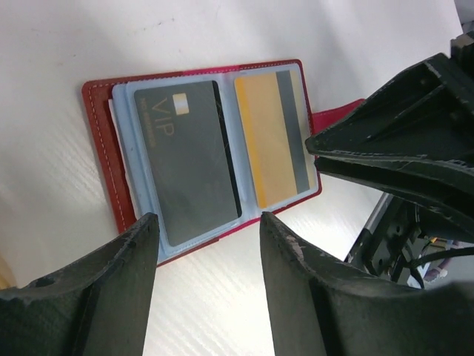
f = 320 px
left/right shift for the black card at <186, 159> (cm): left: 1.2
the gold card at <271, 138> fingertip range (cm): 8.6
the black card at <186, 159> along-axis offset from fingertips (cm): 4.1
